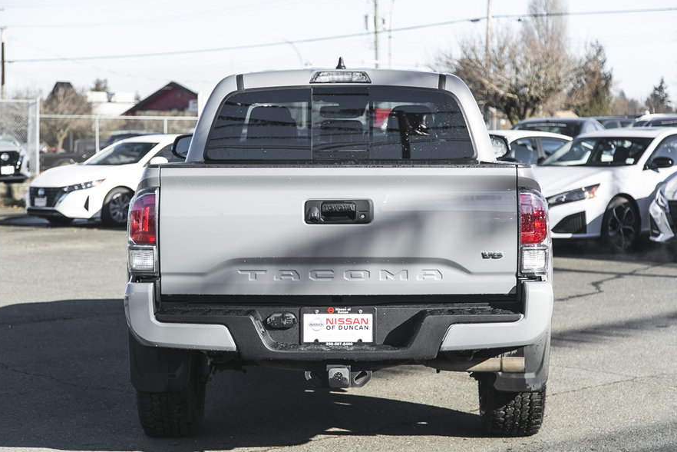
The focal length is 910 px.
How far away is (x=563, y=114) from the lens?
64.4 meters

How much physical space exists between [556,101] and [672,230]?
1270 inches

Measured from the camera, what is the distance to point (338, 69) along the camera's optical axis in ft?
17.7

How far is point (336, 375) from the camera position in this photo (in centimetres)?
417

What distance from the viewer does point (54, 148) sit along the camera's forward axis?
47158 millimetres

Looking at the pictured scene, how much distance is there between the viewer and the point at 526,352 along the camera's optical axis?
14.3 feet

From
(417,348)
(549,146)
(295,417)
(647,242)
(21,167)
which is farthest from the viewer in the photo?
(21,167)

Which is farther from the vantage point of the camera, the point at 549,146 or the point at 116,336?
the point at 549,146

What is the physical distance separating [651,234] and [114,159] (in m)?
9.35

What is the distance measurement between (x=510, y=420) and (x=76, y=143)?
40.5 metres

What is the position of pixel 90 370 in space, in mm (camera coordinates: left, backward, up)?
(1728, -6316, -1007)

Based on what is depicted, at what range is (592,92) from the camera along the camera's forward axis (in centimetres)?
4791

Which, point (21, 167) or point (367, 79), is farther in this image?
point (21, 167)

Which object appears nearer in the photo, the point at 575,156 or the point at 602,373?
the point at 602,373

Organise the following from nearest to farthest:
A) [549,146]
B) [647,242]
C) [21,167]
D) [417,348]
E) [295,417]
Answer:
[417,348] < [295,417] < [647,242] < [549,146] < [21,167]

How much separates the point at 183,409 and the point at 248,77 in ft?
6.61

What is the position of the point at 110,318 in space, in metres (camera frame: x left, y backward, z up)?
(2.05, -8.16, -0.83)

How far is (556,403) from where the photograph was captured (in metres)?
5.50

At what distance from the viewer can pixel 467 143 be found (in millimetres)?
5211

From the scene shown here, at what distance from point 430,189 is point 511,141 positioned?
11305 millimetres

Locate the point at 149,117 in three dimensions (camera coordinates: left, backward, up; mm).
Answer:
(5931, -28455, 3380)

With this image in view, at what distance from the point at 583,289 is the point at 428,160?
567 cm

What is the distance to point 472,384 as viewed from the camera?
599 cm
